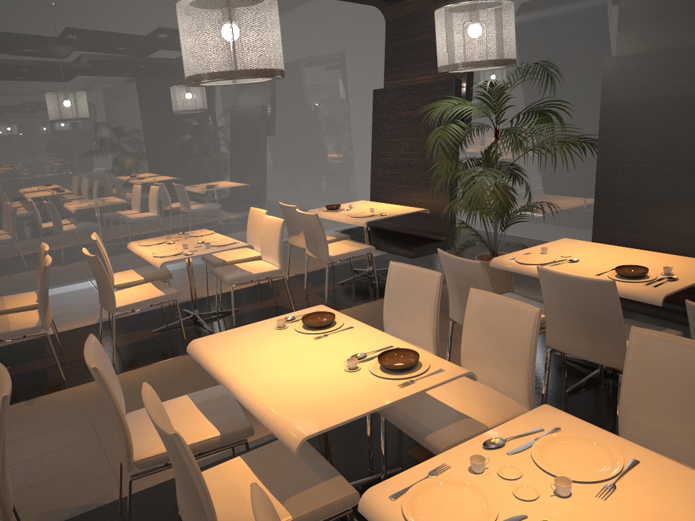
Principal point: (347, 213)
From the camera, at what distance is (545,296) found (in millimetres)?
3139

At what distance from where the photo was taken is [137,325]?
5.46m

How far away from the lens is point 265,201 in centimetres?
814

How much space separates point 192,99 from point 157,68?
55 cm

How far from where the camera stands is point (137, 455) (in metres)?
2.40

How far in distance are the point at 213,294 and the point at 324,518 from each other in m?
4.47

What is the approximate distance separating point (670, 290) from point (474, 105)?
2.95 m

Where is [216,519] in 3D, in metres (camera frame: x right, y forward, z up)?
(-0.40, 1.82, -0.93)

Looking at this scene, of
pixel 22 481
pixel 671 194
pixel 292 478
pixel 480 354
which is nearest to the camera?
pixel 292 478

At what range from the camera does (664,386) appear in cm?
210

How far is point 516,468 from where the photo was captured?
1.66 metres

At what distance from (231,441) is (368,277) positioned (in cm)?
392

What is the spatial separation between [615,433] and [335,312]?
1.48 metres

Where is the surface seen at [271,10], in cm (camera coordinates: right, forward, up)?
(-46, 364, 123)

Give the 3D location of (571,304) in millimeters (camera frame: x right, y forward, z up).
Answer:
(1114, 2990, -453)

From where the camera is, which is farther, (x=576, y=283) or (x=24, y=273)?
(x=24, y=273)

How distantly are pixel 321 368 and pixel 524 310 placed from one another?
89cm

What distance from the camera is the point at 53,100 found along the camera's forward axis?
6.66 m

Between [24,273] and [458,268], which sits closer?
[458,268]

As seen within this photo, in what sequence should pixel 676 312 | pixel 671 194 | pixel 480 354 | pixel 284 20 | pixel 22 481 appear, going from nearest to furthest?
pixel 480 354, pixel 22 481, pixel 676 312, pixel 671 194, pixel 284 20

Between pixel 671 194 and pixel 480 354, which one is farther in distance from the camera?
pixel 671 194

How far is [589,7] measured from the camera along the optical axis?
600cm

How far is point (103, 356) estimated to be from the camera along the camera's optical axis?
103 inches
